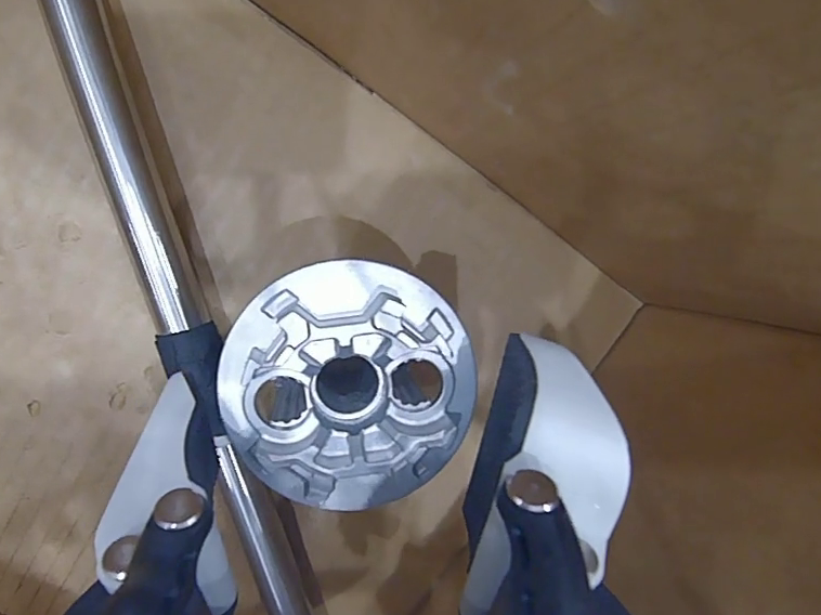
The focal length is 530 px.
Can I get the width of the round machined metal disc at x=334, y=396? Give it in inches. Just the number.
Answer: 2.2
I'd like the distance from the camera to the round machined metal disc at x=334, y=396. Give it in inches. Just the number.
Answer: 4.7
